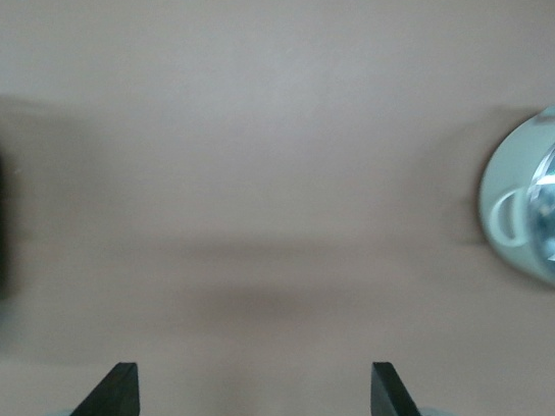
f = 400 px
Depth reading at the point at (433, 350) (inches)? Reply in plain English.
I'd say 25.0 inches.
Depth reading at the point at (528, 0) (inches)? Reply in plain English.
I'd say 21.8 inches.
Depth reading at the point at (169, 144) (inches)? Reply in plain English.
I'd say 23.1 inches.
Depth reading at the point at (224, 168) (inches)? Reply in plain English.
I'd say 23.3 inches.
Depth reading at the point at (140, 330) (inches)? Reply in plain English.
I'd say 24.9 inches.
